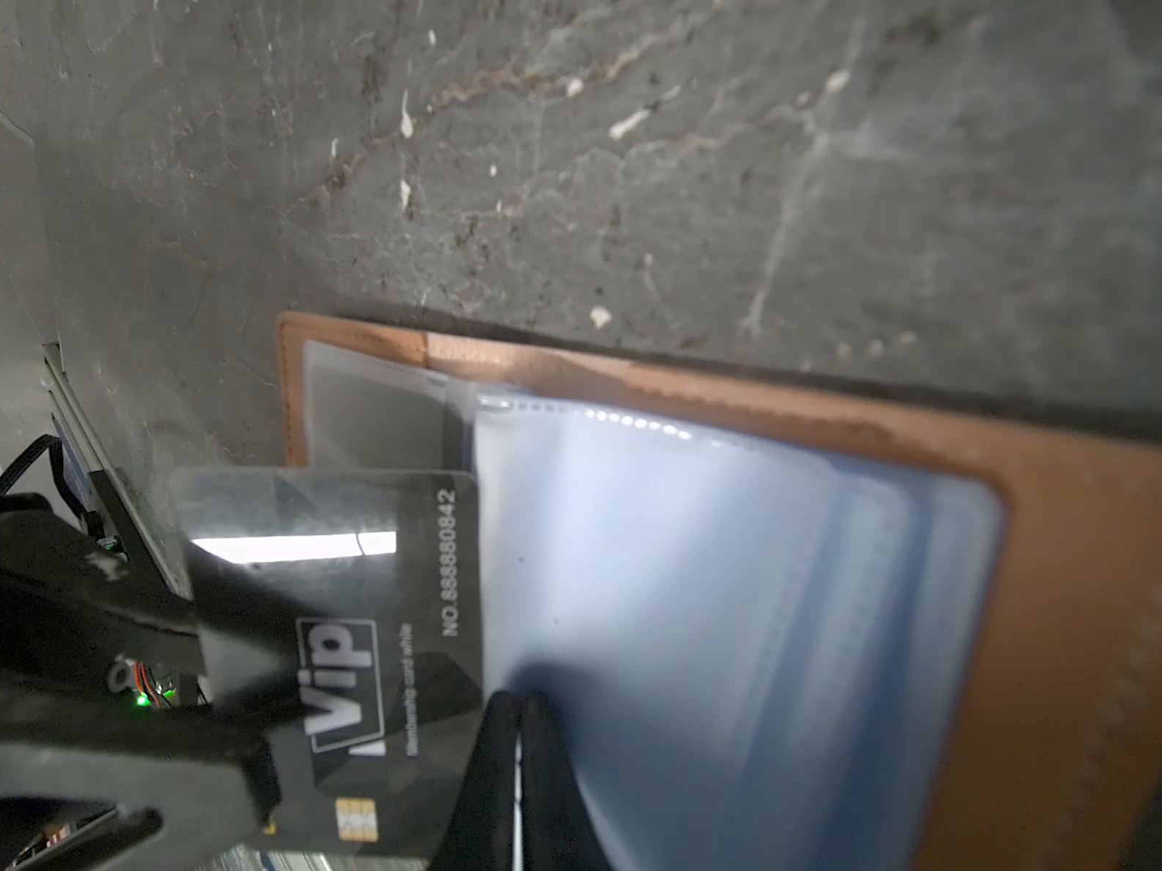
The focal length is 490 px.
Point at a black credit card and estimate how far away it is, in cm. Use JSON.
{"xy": [328, 564], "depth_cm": 9.1}
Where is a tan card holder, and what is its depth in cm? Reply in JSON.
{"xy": [1040, 718], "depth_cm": 4.9}
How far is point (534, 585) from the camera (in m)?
0.087
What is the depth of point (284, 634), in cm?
9.3
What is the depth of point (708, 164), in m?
0.065
